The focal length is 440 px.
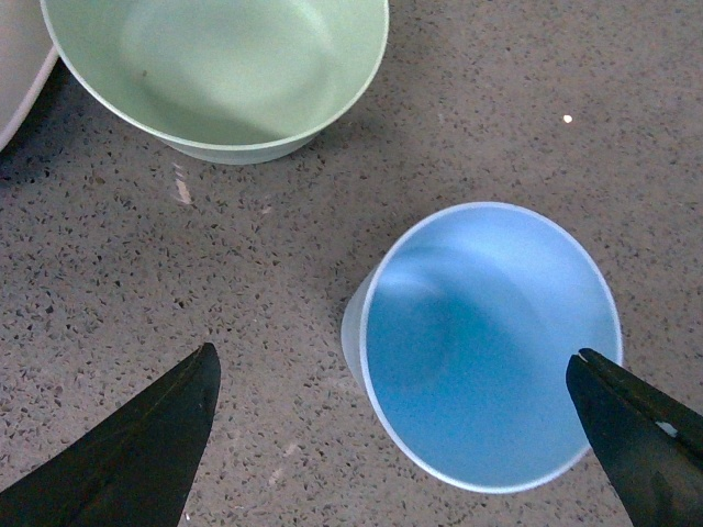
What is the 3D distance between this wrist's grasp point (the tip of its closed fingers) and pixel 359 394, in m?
0.097

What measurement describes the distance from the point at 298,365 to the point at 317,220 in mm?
65

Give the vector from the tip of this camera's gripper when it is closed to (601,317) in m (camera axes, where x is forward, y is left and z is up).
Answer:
(0.028, -0.066, 0.007)

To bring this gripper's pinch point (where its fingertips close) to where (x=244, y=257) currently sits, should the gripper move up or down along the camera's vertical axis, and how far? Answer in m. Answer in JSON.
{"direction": "up", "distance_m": 0.027}

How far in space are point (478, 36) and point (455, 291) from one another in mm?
148

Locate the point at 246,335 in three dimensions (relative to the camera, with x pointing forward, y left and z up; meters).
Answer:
(0.186, 0.044, -0.028)

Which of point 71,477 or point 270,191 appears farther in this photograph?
point 270,191

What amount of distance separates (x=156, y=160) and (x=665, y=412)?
0.193 metres

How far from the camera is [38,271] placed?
6.77 inches

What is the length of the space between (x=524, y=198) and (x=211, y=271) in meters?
0.161

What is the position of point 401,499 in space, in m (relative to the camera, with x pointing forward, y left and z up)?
(0.189, -0.022, -0.099)

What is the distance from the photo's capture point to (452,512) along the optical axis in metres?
0.193

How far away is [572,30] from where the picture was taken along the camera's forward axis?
10.15 inches

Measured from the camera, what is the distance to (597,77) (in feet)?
0.837

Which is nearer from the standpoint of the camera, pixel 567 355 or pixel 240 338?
pixel 567 355

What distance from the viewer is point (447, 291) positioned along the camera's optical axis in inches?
7.76

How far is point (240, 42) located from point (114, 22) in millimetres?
53

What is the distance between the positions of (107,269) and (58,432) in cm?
6.4

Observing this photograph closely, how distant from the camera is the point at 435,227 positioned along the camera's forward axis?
133 mm

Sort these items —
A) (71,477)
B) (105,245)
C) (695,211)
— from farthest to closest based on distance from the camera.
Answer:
(695,211), (105,245), (71,477)

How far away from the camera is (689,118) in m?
0.266

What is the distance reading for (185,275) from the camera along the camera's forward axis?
0.184 metres

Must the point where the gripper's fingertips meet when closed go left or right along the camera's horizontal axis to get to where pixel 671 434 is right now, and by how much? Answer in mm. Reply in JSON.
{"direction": "right", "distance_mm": 45}

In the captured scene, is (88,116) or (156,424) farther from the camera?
(88,116)

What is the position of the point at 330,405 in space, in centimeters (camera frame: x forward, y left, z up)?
(18.9, 0.9, -5.9)

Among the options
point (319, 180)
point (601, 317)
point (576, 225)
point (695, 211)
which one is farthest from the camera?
point (695, 211)

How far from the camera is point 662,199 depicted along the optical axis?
250 mm
